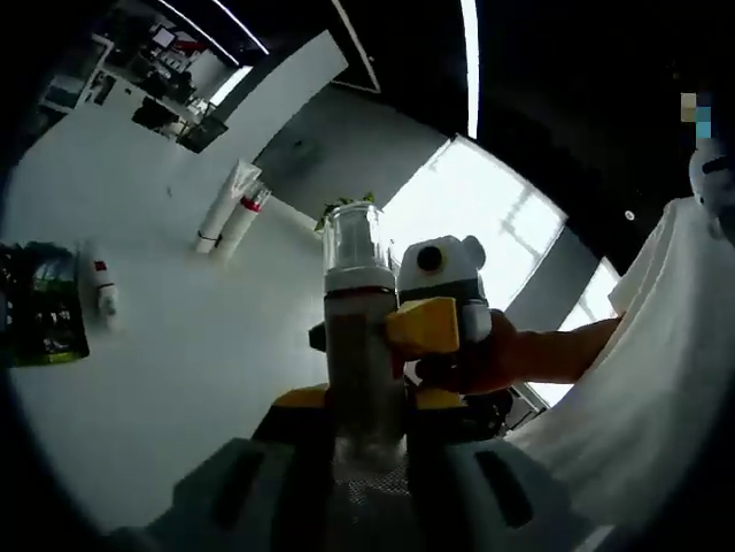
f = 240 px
[request] Measure how much further back the point at <323, 93> is relative to the white table at pixel <195, 345>. Tell me briefly.
[reply] The point at <323, 93> sits 2.86 m further back.
[request] So how far is the point at <346, 150> from the foam-pump bottle at pixel <362, 334>? Tell me briefly.
[reply] The distance is about 3.28 m.
[request] How far are the white table at pixel <195, 345> and the point at <269, 89> from each other? Tell me briefly.
[reply] I'd say 3.01 m.
